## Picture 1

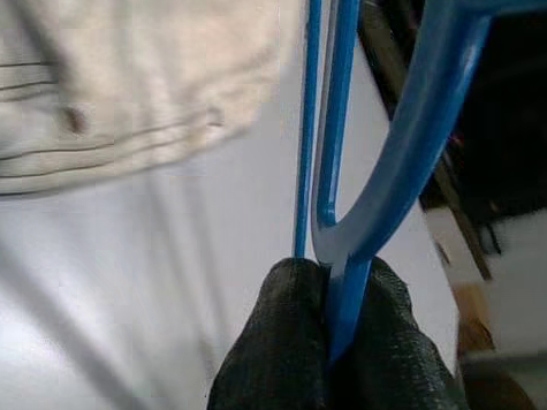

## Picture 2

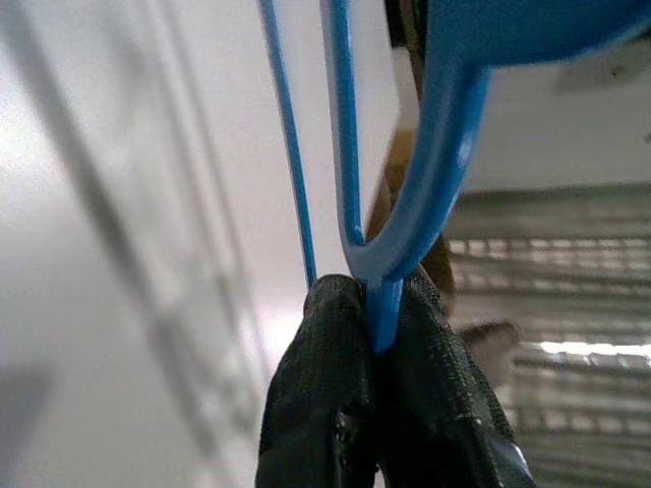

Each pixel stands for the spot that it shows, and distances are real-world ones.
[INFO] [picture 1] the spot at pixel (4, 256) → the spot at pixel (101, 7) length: 11.6 centimetres
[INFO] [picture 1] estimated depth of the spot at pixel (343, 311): 6.7 centimetres
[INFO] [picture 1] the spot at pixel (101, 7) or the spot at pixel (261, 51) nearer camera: the spot at pixel (101, 7)
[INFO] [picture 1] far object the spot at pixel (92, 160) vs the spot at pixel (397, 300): the spot at pixel (92, 160)
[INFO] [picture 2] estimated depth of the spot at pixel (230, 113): 18.8 centimetres
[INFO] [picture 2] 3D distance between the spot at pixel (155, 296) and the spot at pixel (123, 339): 1.8 centimetres
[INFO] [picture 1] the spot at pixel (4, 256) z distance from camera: 15.0 centimetres
